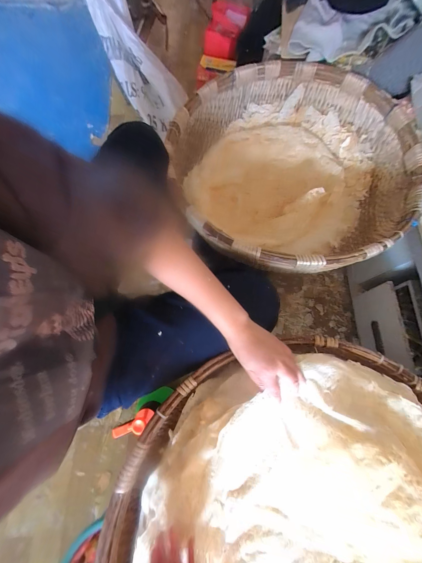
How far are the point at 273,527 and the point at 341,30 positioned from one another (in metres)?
1.178

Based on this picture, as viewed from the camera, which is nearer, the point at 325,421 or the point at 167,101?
the point at 325,421

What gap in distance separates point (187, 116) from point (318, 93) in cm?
44.0

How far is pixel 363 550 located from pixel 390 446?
15.5 centimetres

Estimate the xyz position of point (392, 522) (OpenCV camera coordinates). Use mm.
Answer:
(276, 366, 305)

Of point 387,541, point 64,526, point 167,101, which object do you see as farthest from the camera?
point 167,101

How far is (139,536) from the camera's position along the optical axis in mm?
319

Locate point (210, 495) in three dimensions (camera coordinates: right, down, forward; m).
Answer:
(0.000, 0.332, 0.310)

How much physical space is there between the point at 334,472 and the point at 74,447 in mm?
808

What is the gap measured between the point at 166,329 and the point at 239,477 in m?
0.273

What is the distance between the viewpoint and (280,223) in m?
0.653

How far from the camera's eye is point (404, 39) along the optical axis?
0.672 m

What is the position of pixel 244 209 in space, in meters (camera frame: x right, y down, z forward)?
(0.112, -0.234, 0.747)

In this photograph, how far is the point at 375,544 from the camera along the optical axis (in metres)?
0.302

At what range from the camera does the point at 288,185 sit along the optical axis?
29.98 inches

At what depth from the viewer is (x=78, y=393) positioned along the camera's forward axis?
240 mm

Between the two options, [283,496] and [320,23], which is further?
[320,23]

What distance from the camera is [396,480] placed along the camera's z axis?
324 millimetres

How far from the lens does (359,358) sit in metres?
0.464

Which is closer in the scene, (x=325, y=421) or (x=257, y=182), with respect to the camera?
(x=325, y=421)

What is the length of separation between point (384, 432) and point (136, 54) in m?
1.495

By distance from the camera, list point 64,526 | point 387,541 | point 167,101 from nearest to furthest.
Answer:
point 387,541 < point 64,526 < point 167,101

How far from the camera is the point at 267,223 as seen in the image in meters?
0.671
